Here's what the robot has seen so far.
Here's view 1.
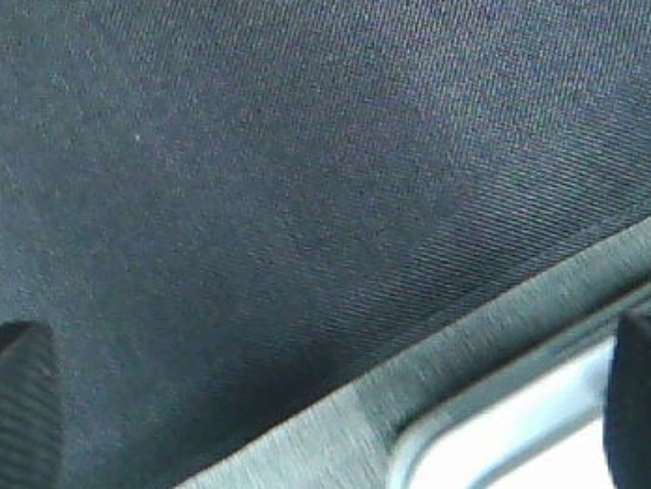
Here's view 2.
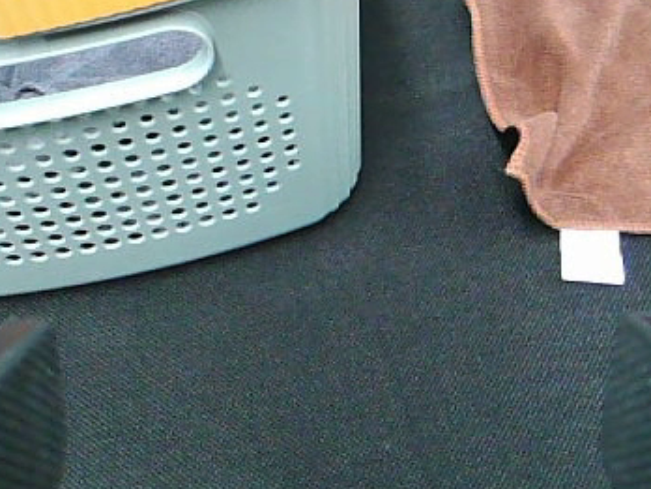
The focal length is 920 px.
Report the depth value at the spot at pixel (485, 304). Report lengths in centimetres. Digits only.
40.9

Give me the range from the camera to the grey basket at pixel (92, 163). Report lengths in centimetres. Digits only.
34.9

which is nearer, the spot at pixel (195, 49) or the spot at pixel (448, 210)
spot at pixel (195, 49)

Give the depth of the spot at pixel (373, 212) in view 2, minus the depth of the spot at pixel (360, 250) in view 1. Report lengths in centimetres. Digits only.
10.5

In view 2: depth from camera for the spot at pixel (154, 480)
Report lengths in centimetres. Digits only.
37.7

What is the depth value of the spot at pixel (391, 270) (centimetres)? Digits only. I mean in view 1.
33.6

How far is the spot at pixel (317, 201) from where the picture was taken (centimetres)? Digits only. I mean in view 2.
41.8

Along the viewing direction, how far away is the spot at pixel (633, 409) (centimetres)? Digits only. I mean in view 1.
11.5

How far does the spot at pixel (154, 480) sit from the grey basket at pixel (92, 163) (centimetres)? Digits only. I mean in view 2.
12.7

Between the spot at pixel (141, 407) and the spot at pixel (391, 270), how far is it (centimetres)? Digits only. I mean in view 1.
9.9

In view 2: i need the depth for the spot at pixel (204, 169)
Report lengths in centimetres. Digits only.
37.1

